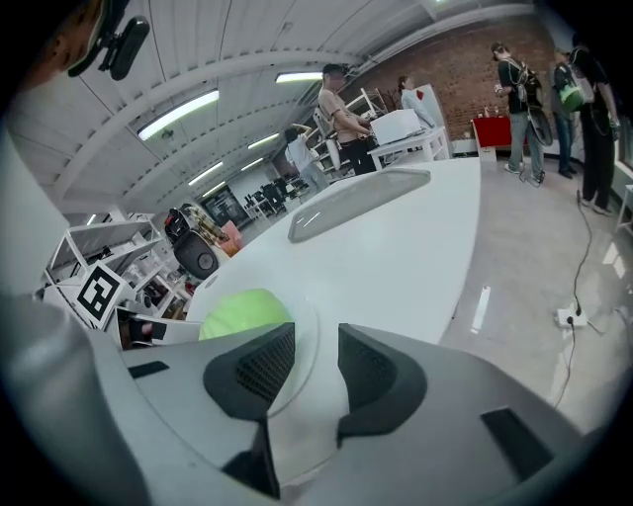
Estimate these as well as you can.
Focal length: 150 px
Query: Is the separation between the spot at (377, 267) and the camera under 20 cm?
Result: Yes
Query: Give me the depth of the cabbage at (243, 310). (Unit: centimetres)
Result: Close to 11.1 cm.
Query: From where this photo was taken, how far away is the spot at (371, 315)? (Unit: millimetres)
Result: Maybe 123 mm.
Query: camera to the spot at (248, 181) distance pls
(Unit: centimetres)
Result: Depth: 500.7 cm.
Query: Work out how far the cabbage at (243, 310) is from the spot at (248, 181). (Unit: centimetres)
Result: Straight line: 607.1 cm.
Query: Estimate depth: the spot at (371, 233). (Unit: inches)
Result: It's 8.7 in away.
